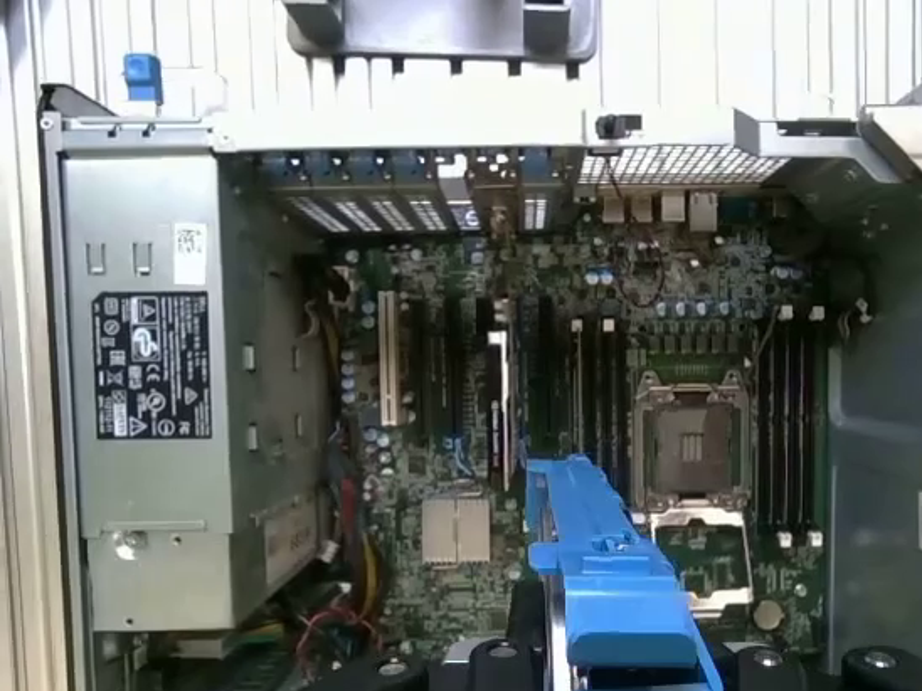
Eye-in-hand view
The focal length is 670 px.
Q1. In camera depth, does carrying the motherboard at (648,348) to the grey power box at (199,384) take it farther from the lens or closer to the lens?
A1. closer

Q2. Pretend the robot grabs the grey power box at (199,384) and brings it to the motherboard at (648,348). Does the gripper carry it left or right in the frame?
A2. right

